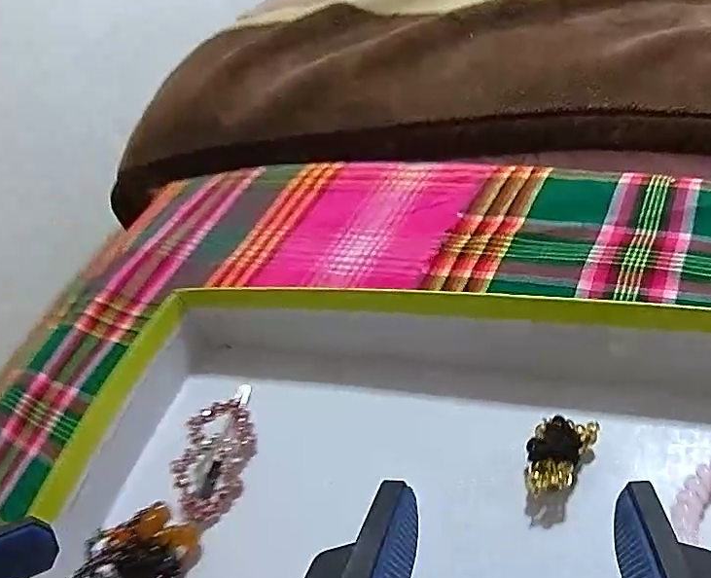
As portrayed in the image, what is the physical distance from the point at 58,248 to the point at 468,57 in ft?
3.84

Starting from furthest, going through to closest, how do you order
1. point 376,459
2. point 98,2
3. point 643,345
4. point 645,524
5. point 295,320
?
point 98,2 > point 295,320 > point 376,459 > point 643,345 > point 645,524

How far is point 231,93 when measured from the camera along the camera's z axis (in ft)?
2.42

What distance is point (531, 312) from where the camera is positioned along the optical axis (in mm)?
187

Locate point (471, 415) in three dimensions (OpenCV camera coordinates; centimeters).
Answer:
(3.9, 4.3, 19.7)

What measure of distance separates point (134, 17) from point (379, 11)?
1.03 m

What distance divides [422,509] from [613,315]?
8.6cm

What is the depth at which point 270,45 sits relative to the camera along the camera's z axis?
0.75 metres

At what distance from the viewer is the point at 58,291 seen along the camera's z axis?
1.40m

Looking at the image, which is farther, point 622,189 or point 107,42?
point 107,42

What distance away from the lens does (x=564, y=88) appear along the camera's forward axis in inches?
21.22

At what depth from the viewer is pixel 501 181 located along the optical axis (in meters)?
0.30

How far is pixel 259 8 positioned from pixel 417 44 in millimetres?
401

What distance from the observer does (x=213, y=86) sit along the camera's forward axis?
75.3cm

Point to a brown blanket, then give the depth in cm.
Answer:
[662,57], 50.4 cm

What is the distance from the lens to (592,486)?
0.16 metres

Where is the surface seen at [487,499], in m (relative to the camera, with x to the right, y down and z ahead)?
(0.039, 0.064, 0.172)

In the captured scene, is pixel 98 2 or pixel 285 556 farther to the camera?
pixel 98 2
